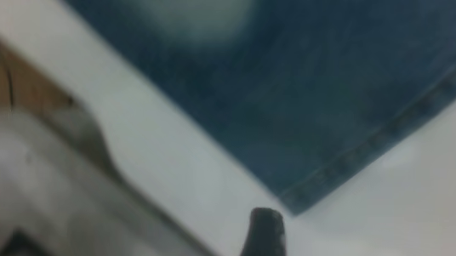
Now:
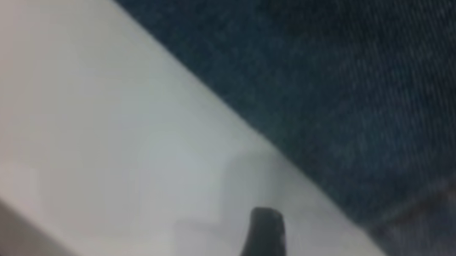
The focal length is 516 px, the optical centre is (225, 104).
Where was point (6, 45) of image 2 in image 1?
[144, 134]
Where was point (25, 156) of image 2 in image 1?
[147, 177]
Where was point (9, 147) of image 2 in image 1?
[142, 174]
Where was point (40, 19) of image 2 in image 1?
[158, 125]
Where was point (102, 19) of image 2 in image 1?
[180, 125]
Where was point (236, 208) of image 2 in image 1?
[227, 199]
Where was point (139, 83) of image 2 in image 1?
[192, 149]
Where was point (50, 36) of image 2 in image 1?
[161, 131]
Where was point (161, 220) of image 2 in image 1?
[198, 204]
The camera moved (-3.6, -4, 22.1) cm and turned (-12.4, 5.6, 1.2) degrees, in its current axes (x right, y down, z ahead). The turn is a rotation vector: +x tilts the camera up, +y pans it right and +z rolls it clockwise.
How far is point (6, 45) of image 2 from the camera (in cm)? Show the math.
In image 1: (144, 134)
Lens distortion: small
With the camera's turn undone = (144, 134) rotated by (12.4, -5.6, -1.2) degrees = (89, 23)
Shift in x = 89 - 6 = 83 px
Pixels from centre = 89 - 225 = -136 px
Depth = (focal length * move right - pixels from centre * move ahead) / shift = (516 * (-3.6) - (-136) * 22.1) / 83 = (-1857.6 - (-3005.6)) / 83 = 1148 / 83 = 13.8 cm
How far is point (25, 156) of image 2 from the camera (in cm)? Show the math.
In image 1: (147, 177)
Lens distortion: small
With the camera's turn undone = (147, 177) rotated by (12.4, -5.6, -1.2) degrees = (95, 67)
Shift in y = 67 - 156 = -89 px
Pixels from centre = 67 - 104 = -37 px
Depth = (focal length * move down - pixels from centre * move ahead) / shift = (516 * (-4) - (-37) * 22.1) / (-89) = (-2064 - (-817.7)) / (-89) = -1246.3 / (-89) = 14.0 cm
